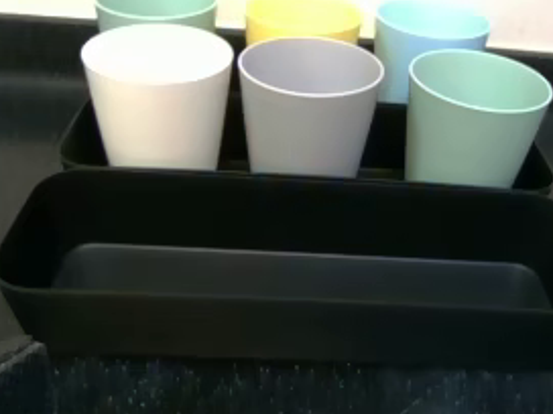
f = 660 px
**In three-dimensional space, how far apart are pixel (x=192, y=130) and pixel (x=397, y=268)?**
127 mm

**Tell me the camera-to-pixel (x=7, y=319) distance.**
305 mm

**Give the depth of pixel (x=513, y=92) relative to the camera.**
353 mm

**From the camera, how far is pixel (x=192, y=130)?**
337 mm

